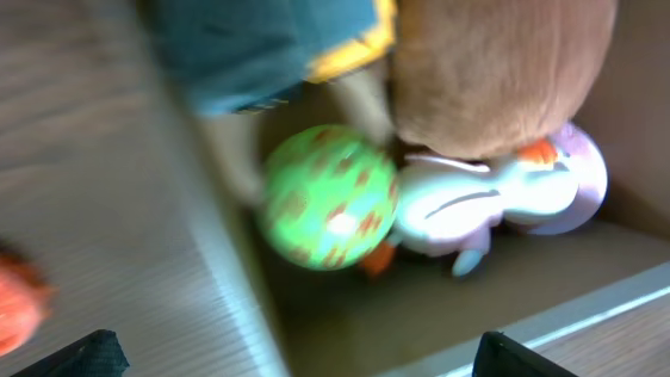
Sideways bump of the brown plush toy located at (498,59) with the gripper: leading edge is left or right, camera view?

right

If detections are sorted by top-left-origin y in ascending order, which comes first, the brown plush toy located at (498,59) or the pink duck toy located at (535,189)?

the brown plush toy

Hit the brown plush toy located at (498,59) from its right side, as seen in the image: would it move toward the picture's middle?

yes

